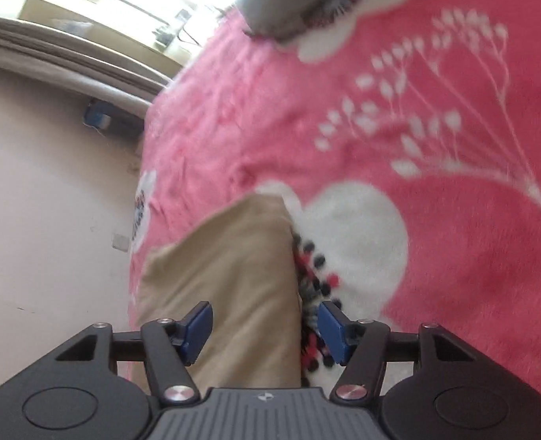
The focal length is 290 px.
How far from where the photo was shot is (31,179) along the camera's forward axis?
1076mm

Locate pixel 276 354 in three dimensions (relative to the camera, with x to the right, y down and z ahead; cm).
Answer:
(0.4, 9.2, 18.6)

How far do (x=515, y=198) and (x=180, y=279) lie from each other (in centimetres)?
26.4

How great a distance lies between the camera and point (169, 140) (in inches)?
24.02

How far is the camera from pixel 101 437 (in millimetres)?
34

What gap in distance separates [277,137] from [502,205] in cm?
23.1

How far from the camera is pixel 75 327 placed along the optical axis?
0.949 m

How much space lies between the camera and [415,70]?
192 millimetres

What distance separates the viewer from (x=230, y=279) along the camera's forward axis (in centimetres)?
21.5

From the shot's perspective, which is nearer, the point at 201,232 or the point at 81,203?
the point at 201,232

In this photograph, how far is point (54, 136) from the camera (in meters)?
1.268

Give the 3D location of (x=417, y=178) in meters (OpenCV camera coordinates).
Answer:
(0.095, -0.027, 0.171)

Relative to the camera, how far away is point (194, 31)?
6.507 ft

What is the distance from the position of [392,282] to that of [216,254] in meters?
0.134

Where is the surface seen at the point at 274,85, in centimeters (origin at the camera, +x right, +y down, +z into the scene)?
(0.6, -17.4, 35.0)

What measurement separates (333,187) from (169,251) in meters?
0.162

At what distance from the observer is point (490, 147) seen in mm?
135

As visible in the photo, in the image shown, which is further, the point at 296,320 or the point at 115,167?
the point at 115,167

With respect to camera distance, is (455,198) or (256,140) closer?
(455,198)

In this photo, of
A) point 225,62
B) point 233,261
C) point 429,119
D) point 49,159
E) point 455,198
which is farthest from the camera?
point 49,159

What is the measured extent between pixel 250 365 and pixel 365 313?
3.44 inches

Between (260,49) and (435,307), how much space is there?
18.15 inches

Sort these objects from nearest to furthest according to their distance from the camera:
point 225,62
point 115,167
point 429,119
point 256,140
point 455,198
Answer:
point 455,198 < point 429,119 < point 256,140 < point 225,62 < point 115,167
